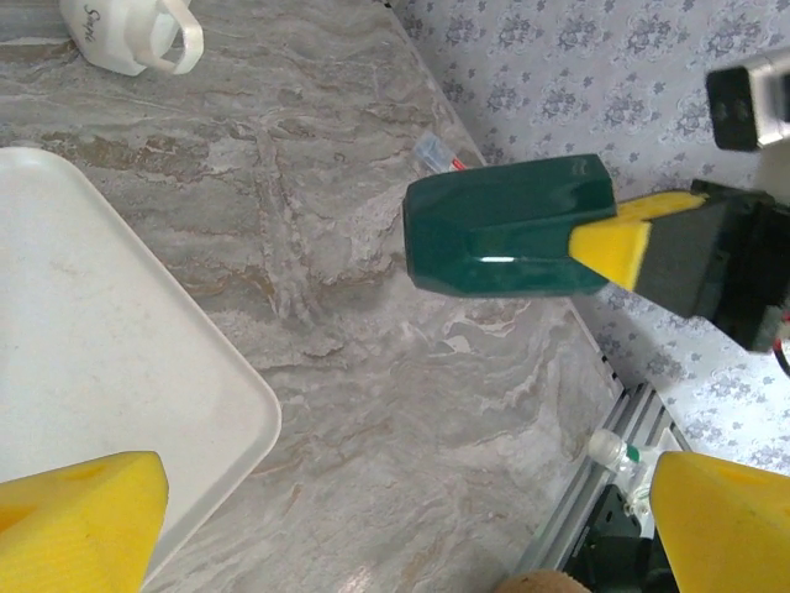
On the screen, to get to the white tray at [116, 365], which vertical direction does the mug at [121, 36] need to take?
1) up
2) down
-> 2
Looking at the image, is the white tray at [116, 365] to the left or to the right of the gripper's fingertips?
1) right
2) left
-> 2
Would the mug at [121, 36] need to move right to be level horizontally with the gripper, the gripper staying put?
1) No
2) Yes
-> 2
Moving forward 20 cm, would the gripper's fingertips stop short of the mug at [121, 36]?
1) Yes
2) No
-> 1
